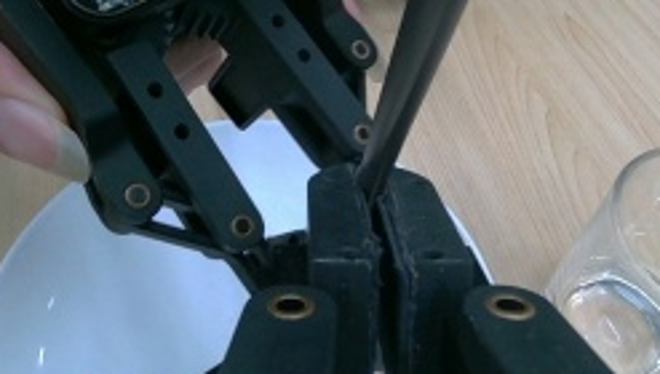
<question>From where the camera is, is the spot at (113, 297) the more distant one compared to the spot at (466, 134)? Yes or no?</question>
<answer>no</answer>
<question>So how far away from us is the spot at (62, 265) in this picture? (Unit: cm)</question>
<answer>23.7 cm</answer>
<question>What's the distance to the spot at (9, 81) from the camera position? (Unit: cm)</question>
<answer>11.1 cm</answer>
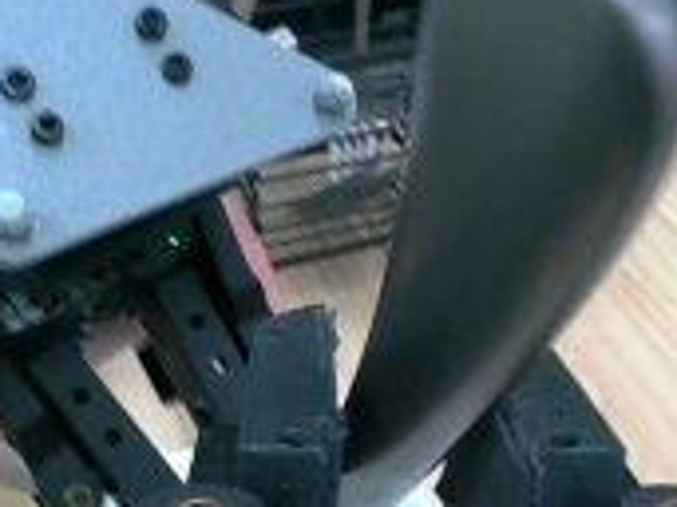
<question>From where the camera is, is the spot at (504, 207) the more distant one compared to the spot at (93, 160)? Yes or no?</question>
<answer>no</answer>
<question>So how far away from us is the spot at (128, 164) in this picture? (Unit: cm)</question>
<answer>12.4 cm</answer>
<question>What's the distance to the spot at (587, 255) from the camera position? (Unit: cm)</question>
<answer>6.1 cm</answer>
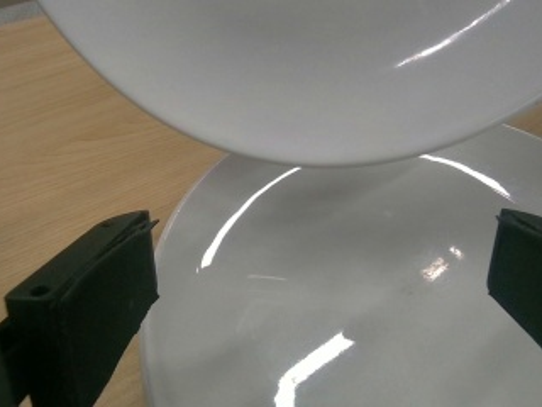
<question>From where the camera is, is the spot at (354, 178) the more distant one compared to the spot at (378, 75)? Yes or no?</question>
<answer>yes</answer>
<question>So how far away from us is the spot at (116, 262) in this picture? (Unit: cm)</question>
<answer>7.6 cm</answer>
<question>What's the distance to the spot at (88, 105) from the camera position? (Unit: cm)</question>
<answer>25.9 cm</answer>
